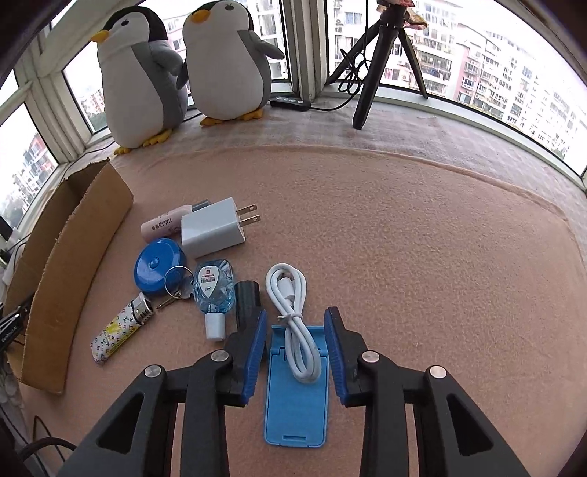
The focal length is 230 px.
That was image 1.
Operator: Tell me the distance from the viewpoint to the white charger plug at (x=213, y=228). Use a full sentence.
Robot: In camera coordinates, the white charger plug at (x=213, y=228) has a depth of 159mm.
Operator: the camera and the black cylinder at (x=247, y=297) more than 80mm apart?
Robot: yes
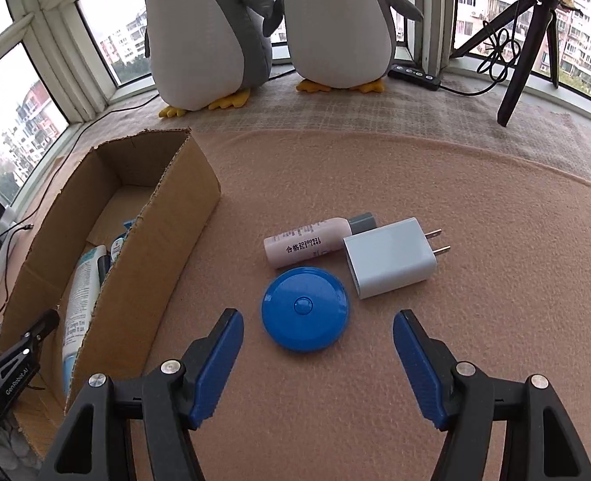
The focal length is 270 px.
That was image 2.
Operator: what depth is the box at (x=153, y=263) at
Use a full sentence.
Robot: The distance between the lens and the box at (x=153, y=263) is 155mm.
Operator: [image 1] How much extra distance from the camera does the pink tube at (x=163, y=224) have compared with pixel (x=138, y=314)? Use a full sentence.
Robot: The distance from the camera to the pink tube at (x=163, y=224) exceeds that to pixel (x=138, y=314) by 34mm.
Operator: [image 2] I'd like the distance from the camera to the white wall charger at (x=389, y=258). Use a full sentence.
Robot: The range from the camera to the white wall charger at (x=389, y=258) is 143mm.
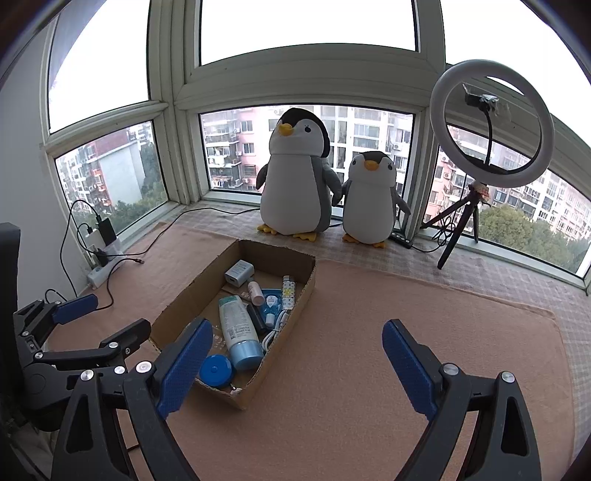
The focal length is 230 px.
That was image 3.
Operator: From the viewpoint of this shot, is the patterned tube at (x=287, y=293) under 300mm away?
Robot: no
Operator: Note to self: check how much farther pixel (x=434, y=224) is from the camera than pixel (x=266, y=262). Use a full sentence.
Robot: How much farther pixel (x=434, y=224) is than pixel (x=266, y=262) from the camera: 99mm.
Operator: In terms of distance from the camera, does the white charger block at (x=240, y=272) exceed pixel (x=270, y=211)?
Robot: no
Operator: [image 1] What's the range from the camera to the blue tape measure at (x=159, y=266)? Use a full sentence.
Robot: The depth of the blue tape measure at (x=159, y=266) is 157mm.
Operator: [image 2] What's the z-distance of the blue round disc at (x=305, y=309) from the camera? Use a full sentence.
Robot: The distance between the lens and the blue round disc at (x=305, y=309) is 147mm.
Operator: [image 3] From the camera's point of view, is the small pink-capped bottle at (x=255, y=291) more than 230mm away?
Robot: yes
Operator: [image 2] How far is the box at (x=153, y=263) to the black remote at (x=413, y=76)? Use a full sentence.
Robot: Between the box at (x=153, y=263) and the black remote at (x=413, y=76), the distance is 336mm.
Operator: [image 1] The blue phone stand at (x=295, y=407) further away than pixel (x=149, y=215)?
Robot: no
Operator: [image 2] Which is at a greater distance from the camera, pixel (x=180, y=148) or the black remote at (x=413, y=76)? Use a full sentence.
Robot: Comparing the black remote at (x=413, y=76) and pixel (x=180, y=148), the more distant object is the black remote at (x=413, y=76).
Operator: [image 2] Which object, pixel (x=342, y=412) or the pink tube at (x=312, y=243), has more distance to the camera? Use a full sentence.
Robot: Between pixel (x=342, y=412) and the pink tube at (x=312, y=243), the greater distance from the camera belongs to the pink tube at (x=312, y=243).
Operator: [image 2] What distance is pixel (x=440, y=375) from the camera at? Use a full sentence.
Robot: From the lens, pixel (x=440, y=375) is about 67mm away.
